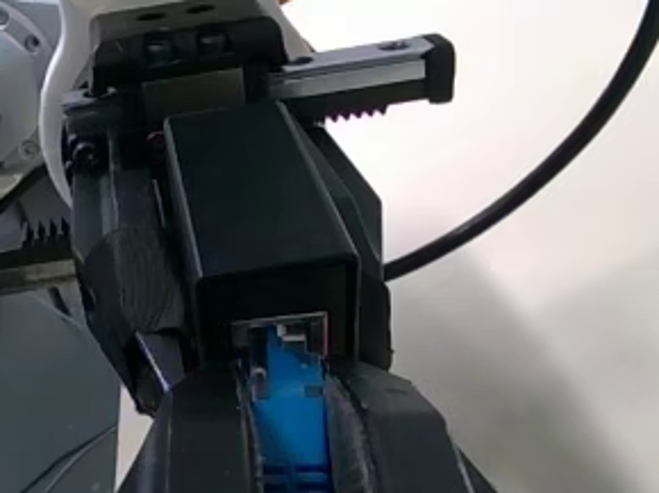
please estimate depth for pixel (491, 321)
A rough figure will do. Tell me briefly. Along the camera's viewing axis, pixel (491, 321) is 0.31 m out.
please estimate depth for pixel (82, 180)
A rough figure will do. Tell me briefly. Along the camera's viewing axis, pixel (82, 180) is 0.15 m out.
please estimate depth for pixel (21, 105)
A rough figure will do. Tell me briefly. Along the camera's viewing axis, pixel (21, 105) is 0.26 m out.
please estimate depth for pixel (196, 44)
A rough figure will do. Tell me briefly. Along the camera's viewing axis, pixel (196, 44) is 0.16 m out.
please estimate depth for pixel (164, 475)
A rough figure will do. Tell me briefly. Along the camera's viewing axis, pixel (164, 475) is 0.07 m out.
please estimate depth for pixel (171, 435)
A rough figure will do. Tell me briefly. Along the camera's viewing axis, pixel (171, 435) is 0.07 m out.
